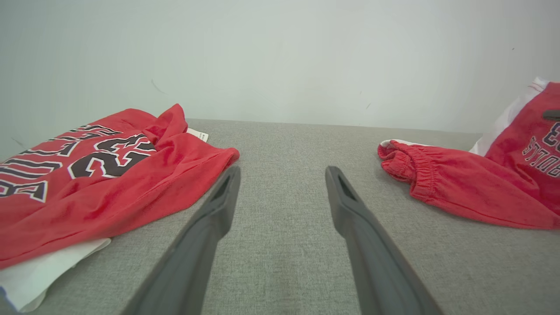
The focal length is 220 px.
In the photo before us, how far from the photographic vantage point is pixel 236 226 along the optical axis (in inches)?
7.49

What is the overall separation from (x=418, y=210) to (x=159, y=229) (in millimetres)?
252

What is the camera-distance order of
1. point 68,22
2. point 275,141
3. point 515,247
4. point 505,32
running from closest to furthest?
point 515,247, point 275,141, point 68,22, point 505,32

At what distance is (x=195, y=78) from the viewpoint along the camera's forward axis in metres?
0.525

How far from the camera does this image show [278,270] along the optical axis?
161mm

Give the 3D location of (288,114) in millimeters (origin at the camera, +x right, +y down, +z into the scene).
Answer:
(23, -100, 588)

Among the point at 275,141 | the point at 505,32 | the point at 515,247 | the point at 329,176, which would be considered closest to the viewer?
the point at 329,176

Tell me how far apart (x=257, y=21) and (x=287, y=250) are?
0.484m

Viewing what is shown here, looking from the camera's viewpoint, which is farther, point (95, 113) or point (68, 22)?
point (95, 113)

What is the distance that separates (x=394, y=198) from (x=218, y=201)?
21.5cm

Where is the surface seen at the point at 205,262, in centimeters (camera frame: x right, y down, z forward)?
(-2.4, 3.6, 6.9)

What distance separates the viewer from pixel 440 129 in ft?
2.110

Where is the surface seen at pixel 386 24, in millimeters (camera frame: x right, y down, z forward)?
(252, -302, 497)

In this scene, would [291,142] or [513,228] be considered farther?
[291,142]

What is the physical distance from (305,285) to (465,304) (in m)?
0.118

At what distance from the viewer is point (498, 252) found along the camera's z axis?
184 mm

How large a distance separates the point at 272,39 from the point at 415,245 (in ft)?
1.587

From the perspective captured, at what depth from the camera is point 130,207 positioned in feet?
0.558

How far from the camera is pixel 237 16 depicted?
470 mm

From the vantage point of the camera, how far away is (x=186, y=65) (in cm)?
51.0

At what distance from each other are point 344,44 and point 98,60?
1.936 ft

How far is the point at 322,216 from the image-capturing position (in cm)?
20.4

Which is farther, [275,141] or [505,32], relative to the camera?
[505,32]
